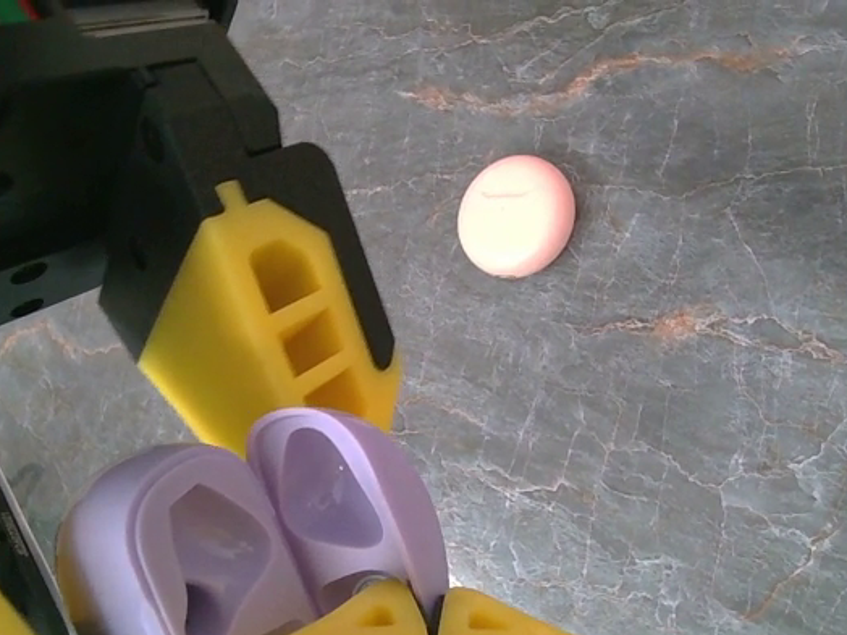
Can I get the width of the pale pink round disc? Answer in m.
0.048 metres.

